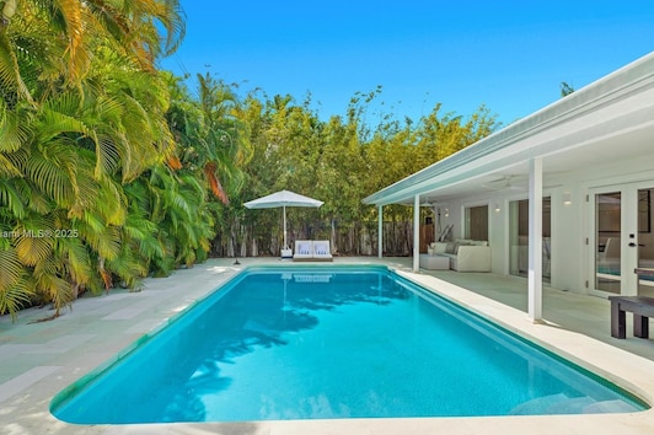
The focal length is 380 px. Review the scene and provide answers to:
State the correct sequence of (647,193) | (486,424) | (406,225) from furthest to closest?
(406,225) → (647,193) → (486,424)

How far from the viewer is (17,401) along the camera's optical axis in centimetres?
293

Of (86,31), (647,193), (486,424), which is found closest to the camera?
(486,424)

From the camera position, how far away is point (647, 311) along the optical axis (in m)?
4.36

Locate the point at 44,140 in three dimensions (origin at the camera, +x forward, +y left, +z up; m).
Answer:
(4.43, 3.38, 0.92)

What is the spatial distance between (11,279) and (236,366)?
2.92 meters

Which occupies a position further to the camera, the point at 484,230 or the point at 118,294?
the point at 484,230

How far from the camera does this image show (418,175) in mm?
9167

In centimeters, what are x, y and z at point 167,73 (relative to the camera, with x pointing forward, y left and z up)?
(1042, 440, 397)

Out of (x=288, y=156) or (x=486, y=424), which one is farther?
(x=288, y=156)

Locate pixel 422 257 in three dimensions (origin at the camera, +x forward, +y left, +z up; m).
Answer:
(12.08, -3.05, -1.30)

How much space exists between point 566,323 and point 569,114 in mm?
2997

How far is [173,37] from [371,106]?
1268cm

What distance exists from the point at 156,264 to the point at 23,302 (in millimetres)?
3775

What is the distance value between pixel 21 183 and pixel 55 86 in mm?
1340

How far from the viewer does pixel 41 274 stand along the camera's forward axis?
5038 mm

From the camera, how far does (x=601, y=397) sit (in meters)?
3.40

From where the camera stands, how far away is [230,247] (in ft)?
52.2

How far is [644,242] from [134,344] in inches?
309

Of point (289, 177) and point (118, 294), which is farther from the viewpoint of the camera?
point (289, 177)

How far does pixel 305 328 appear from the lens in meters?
6.19

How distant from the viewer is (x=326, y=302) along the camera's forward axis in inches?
321

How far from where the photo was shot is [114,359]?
3.99 meters
